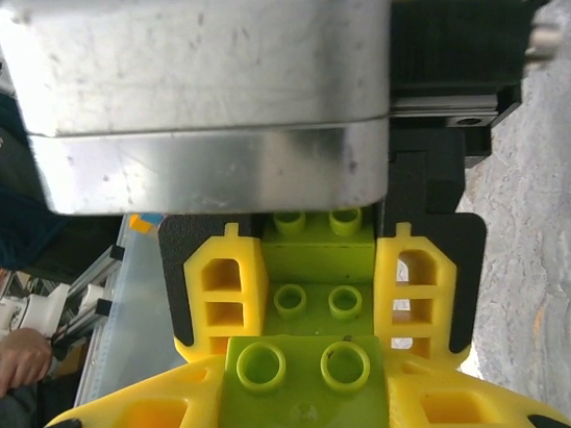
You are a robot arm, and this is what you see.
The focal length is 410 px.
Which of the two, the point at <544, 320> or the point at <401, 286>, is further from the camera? The point at <544, 320>.
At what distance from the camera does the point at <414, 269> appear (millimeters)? It's 110 millimetres away.
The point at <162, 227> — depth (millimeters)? 107 millimetres or so.
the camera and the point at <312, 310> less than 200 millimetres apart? Yes
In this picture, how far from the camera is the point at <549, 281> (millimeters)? Depth: 203 millimetres.
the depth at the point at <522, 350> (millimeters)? The point at <522, 350> sits about 201 millimetres away.
